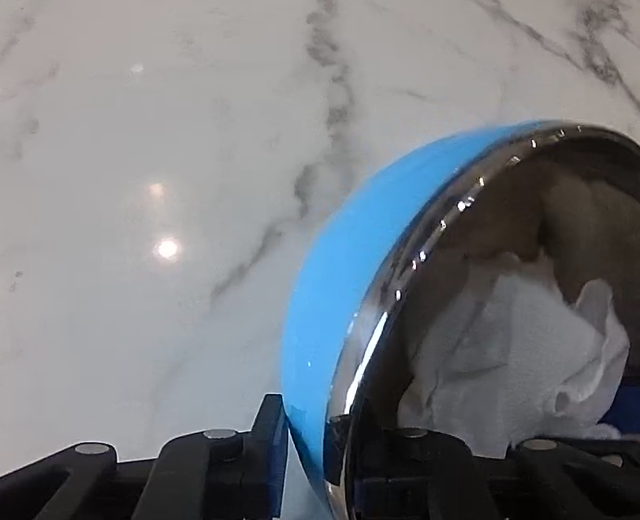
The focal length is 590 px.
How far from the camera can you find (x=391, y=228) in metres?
0.11

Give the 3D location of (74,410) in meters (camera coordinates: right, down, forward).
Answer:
(-0.085, 0.052, 0.186)

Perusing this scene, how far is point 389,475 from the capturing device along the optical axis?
0.10 meters

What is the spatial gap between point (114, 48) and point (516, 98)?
22.7 cm

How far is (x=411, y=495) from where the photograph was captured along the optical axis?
0.315 feet

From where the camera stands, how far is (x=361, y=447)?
106mm

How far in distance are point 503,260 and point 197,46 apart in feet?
0.72

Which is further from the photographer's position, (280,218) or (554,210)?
(280,218)

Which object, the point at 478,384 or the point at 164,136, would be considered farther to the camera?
the point at 164,136

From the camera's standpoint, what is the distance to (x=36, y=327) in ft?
0.66

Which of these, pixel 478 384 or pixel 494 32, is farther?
pixel 494 32

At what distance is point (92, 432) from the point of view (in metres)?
0.18

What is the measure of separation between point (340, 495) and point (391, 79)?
25.0cm

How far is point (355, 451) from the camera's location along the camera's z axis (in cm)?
10.4

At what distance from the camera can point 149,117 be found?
0.866 ft

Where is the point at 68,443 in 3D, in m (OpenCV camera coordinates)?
(-0.085, 0.062, 0.180)

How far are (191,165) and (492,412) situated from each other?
0.17 meters

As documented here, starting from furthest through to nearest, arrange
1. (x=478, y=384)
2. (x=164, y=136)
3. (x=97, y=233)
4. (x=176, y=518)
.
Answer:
(x=164, y=136) → (x=97, y=233) → (x=478, y=384) → (x=176, y=518)

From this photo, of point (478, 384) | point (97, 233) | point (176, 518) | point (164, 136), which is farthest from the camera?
point (164, 136)

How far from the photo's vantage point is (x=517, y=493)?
0.09m

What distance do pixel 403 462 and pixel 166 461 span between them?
0.137 ft

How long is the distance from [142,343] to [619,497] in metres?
0.17

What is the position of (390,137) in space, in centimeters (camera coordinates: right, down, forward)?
(3.4, -6.0, 28.2)
